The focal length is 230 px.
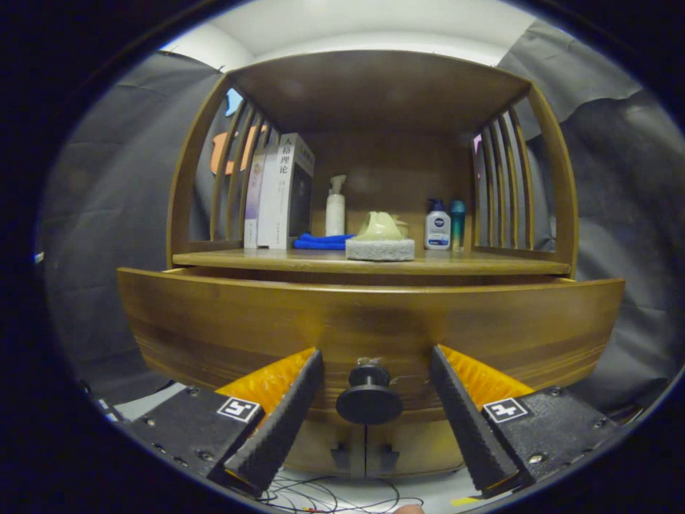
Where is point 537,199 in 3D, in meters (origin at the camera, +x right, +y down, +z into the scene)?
(0.772, -0.279, 0.653)

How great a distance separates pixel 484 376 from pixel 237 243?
0.459m

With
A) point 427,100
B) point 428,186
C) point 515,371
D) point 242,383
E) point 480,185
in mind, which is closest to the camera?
point 242,383

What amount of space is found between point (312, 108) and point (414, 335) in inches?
21.87

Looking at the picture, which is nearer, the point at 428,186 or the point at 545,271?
the point at 545,271

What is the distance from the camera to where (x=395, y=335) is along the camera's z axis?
0.462ft

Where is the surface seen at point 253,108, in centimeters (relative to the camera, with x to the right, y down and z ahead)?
(-21.6, -36.9, 37.2)

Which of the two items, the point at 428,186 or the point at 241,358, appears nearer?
the point at 241,358

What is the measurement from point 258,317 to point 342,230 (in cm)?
39.6

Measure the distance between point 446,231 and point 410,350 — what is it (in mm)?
436

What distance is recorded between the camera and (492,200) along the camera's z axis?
0.413 metres

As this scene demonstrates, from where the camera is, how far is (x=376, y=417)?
0.097m

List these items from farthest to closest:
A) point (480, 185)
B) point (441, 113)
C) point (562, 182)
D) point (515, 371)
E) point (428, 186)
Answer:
point (428, 186), point (480, 185), point (441, 113), point (562, 182), point (515, 371)

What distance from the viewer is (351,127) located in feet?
1.710

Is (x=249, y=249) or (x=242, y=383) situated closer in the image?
(x=242, y=383)

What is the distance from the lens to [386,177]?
21.48 inches

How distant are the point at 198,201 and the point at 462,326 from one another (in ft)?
4.068

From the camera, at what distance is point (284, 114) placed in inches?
17.58

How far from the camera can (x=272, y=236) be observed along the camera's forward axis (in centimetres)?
43.0

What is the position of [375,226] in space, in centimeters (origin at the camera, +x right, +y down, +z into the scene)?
(3.5, -3.8, 24.7)

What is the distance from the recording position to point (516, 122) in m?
0.265

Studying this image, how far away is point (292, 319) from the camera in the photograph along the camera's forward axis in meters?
0.148

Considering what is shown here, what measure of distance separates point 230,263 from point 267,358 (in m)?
0.134
